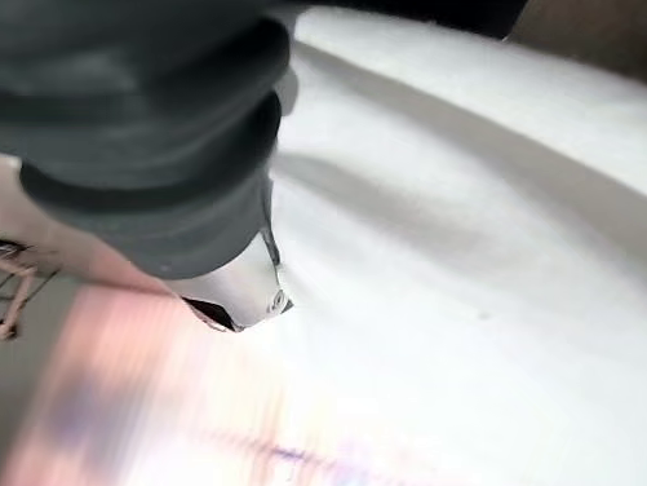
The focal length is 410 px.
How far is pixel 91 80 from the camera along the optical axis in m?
0.103

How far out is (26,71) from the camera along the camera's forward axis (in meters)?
0.103

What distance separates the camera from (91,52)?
9.9cm

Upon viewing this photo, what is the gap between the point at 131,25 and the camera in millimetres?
101

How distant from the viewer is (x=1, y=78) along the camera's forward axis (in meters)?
0.106

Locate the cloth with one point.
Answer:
(506, 253)
